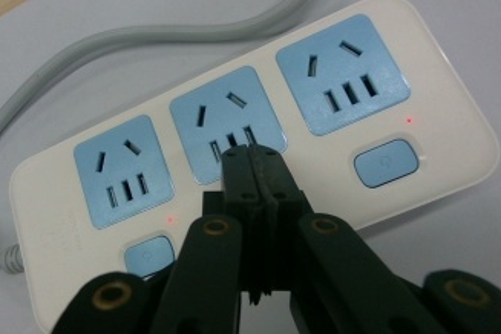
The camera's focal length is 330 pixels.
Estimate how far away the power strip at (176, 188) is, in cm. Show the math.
Real size ≈ 16.3 cm
Opposite edges: (21, 251), (457, 77)
Size in pixels = sqrt((457 - 21)^2 + (251 - 77)^2) = 469 px
Distance from the camera = focal length * real size / size in pixels = 330 * 16.3 / 469 = 11.5 cm
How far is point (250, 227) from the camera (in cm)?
7.5
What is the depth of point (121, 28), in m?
0.162
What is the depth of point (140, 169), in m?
0.120
